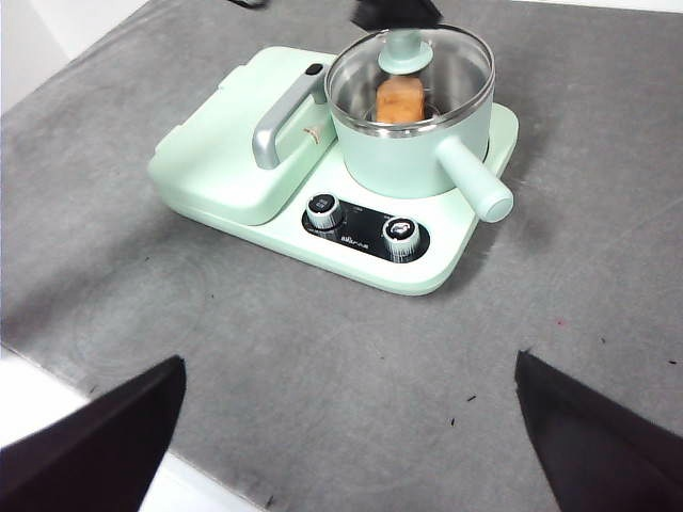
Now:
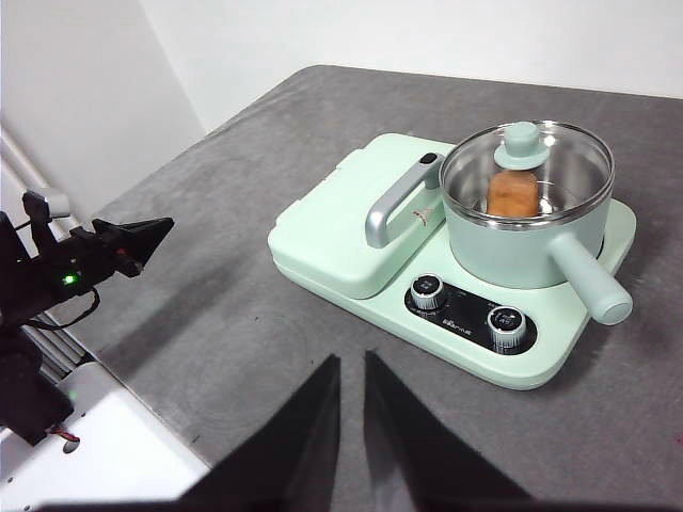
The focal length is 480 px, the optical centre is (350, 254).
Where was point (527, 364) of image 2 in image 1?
[423, 269]
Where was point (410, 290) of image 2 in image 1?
[306, 211]
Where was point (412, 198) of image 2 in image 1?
[300, 114]
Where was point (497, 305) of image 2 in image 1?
[392, 216]
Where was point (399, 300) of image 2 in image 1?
[297, 222]
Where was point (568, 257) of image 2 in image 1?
[453, 161]
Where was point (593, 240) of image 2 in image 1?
[478, 144]
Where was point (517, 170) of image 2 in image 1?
[401, 74]
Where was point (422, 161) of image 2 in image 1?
[307, 72]
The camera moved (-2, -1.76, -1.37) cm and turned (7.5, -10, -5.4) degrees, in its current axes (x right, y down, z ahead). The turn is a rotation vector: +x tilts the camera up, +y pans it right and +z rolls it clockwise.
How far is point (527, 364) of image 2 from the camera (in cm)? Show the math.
In image 1: (423, 269)
Lens distortion: small
Corrected for the turn = (423, 269) rotated by (-7.5, 10, 5.4) degrees = (509, 346)
Disparity in x = 509 − 527 = -18 px
Pixels from centre = 509 − 350 = 159 px
Depth = (focal length × move right − pixels from centre × move ahead) / disparity = (480 × (-2) − 159 × (-1.37)) / (-18) = (-960 − (-217.83)) / (-18) = -742.17 / (-18) = 41.2 cm
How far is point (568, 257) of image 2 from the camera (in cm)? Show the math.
In image 1: (453, 161)
Lens distortion: small
Corrected for the turn = (453, 161) rotated by (-7.5, 10, 5.4) degrees = (548, 236)
Disparity in y = 236 − 257 = -21 px
Pixels from centre = 236 − 254 = -18 px
Depth = (focal length × move down − pixels from centre × move ahead) / disparity = (480 × (-1.76) − (-18) × (-1.37)) / (-21) = (-844.8 − 24.66) / (-21) = -869.46 / (-21) = 41.4 cm
